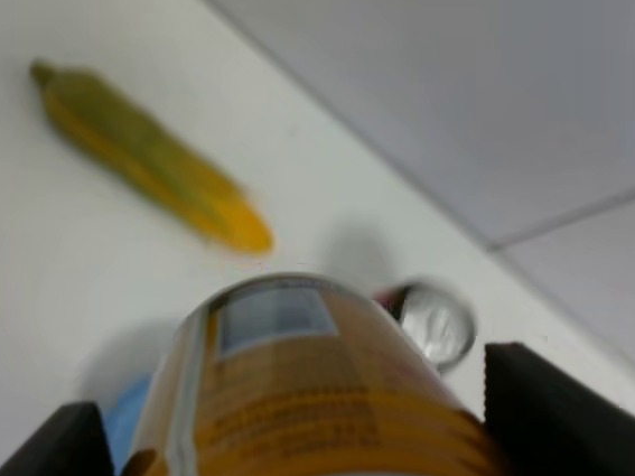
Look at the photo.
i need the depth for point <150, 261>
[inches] It's roughly 17.4 in from the lens.
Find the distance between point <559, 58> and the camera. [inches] Roughly 14.1 in from the viewpoint.
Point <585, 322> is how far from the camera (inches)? I'd estimate 20.6 in.
